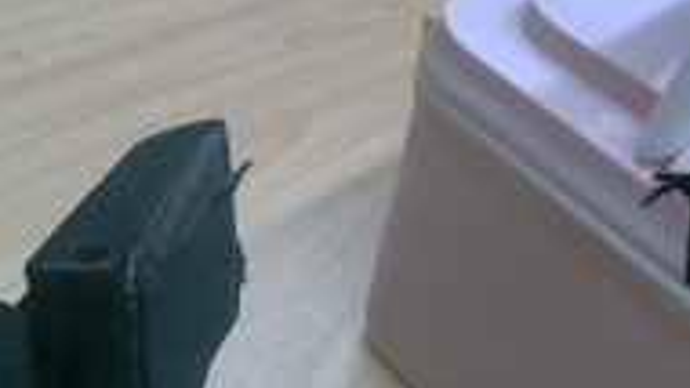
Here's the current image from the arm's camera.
In camera coordinates, pixel (19, 346) has a depth of 70 mm.
Comparing pixel (212, 96) with pixel (644, 197), the nearer to the camera is pixel (644, 197).
In this photo, of pixel (633, 357) and pixel (45, 52), the one closer to the camera is pixel (633, 357).
From the look of it, pixel (571, 30) is 198 mm from the camera.
Looking through the camera, pixel (176, 270) is about 83 mm away.
